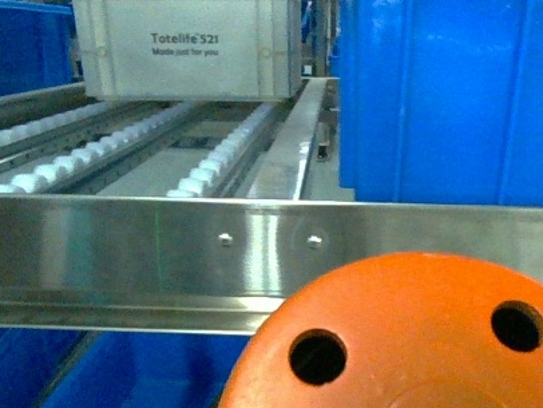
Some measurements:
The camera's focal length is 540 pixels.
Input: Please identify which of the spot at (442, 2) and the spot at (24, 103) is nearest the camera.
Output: the spot at (442, 2)
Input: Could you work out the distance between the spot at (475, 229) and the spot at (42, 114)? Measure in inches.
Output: 32.1 in
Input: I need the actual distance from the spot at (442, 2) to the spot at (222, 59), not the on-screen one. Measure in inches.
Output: 28.4 in
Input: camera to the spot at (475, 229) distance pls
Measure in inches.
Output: 12.5 in
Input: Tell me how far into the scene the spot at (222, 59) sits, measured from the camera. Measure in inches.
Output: 38.7 in
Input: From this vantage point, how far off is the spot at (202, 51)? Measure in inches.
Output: 38.7 in
